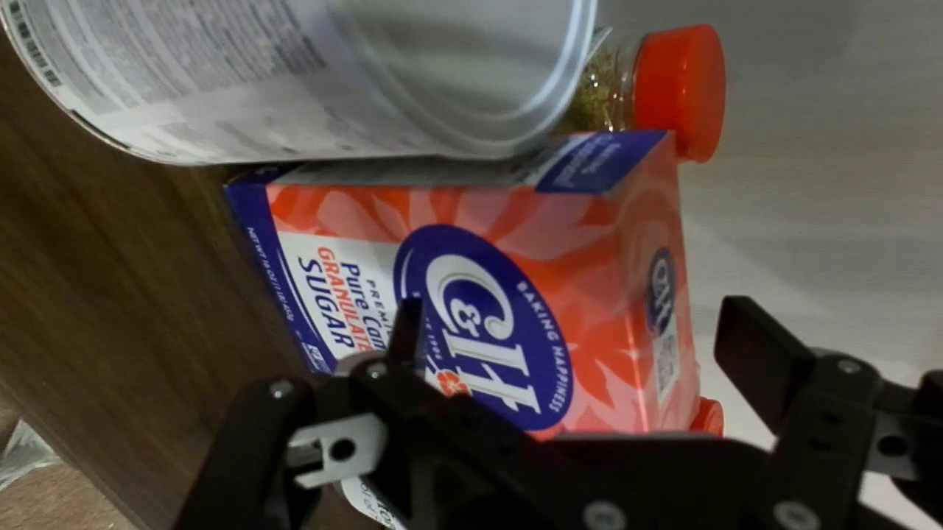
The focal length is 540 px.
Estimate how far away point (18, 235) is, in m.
0.170
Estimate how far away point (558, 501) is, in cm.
7.2
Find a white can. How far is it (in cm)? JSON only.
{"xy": [280, 81], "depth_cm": 10.6}
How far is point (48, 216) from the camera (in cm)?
17.5
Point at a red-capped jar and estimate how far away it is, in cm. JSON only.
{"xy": [677, 88], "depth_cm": 20.7}
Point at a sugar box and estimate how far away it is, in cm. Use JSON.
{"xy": [507, 286], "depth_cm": 14.5}
